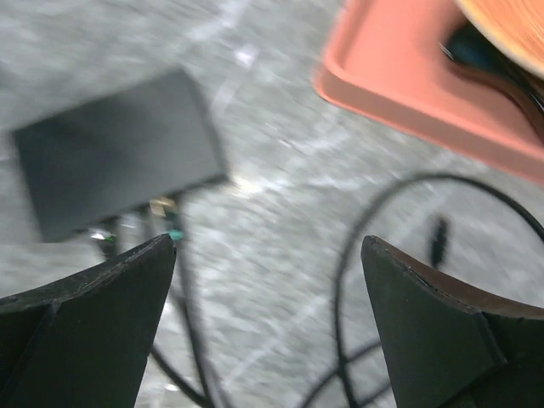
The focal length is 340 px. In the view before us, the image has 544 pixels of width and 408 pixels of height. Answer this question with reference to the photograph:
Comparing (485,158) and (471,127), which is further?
(485,158)

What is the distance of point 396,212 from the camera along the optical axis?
0.947ft

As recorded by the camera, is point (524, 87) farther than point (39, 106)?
No

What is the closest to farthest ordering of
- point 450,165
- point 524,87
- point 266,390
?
point 524,87 → point 266,390 → point 450,165

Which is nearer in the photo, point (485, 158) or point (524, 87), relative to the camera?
point (524, 87)

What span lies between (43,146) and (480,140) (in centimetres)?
35.6

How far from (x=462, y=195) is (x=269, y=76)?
201 millimetres

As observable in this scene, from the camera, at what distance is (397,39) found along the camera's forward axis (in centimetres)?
29.0

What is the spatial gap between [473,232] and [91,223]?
0.318 metres

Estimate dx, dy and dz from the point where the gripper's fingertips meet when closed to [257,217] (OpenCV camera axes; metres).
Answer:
(-0.013, -0.006, 0.140)

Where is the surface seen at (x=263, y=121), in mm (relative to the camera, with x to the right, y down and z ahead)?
(-14, -72, 299)

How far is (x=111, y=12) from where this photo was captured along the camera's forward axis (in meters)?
0.313

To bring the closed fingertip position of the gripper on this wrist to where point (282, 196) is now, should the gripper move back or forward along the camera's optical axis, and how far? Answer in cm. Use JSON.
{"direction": "forward", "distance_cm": 14.2}

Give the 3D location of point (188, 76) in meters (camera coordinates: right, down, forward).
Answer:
(-0.075, -0.105, 0.278)

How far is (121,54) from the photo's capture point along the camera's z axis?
0.308 m

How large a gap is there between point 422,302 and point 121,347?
88 mm

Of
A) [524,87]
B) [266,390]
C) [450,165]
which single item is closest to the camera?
[524,87]

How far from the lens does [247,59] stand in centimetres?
30.6

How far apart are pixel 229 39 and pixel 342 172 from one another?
162 millimetres

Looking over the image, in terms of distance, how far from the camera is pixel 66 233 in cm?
26.5

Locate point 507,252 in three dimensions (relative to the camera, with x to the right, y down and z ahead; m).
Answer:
(0.196, 0.043, 0.284)

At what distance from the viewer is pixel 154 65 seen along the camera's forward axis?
1.005ft

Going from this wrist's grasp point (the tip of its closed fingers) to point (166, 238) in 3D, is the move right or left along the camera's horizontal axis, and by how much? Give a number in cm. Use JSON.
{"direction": "left", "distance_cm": 4.2}

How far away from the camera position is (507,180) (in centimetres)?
29.1

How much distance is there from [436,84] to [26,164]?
350mm

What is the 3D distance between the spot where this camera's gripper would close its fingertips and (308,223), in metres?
0.143

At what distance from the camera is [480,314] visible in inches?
2.51
